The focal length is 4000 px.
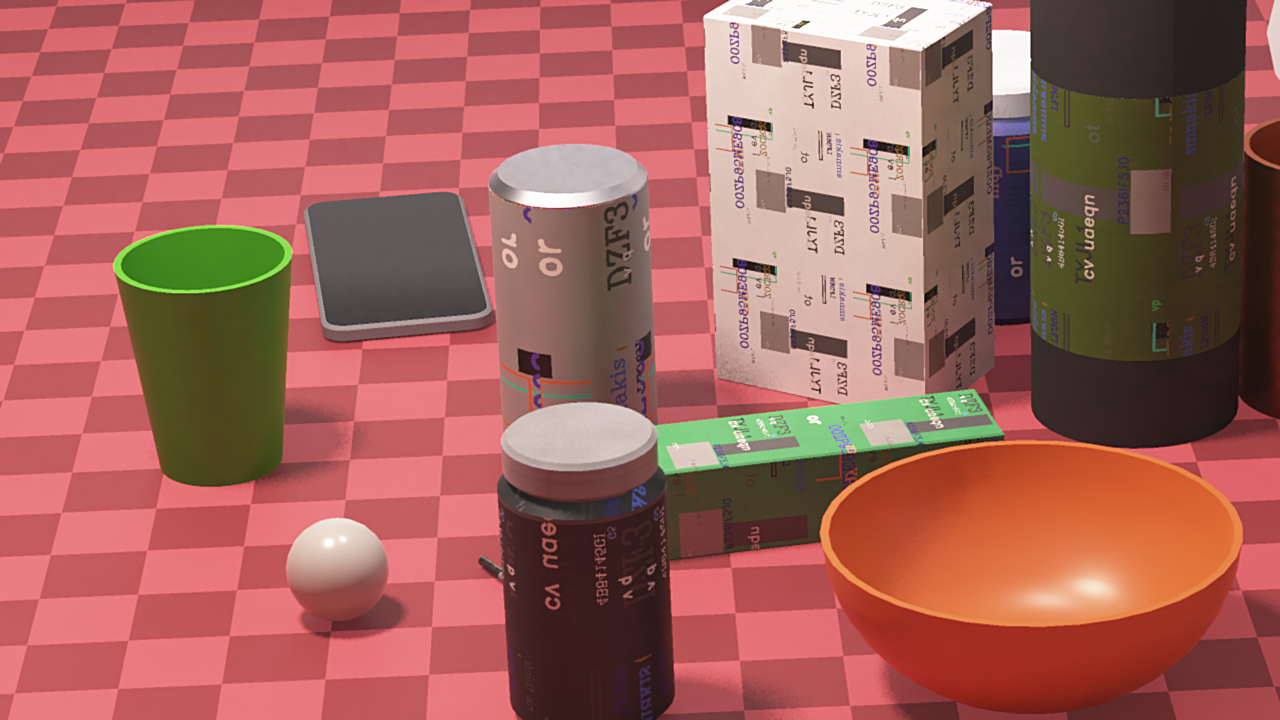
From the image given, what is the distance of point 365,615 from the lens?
5.119 feet

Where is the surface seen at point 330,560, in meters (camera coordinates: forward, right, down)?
(1.534, -0.119, 0.077)

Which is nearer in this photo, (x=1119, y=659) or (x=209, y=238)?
(x=1119, y=659)

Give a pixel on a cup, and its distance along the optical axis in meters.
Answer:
[210,348], 1.640 meters

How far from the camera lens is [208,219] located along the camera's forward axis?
1.954 m

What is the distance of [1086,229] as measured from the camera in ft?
5.377

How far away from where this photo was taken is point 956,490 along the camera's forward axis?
5.060 ft

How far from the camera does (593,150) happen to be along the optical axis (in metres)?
1.674

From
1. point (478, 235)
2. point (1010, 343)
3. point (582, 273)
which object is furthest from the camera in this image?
point (478, 235)

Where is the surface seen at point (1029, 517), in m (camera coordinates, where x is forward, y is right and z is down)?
(1.545, 0.150, 0.061)

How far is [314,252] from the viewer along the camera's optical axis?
6.193 ft

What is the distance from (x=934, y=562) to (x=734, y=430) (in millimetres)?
117

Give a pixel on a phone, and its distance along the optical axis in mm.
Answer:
(395, 267), 1866 mm

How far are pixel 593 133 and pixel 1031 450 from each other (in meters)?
0.551

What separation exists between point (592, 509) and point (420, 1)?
0.874 m

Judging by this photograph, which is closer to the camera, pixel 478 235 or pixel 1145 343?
pixel 1145 343

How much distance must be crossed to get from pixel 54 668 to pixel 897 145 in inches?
16.15

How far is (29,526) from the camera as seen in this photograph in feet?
5.400

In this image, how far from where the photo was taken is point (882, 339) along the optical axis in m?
1.698
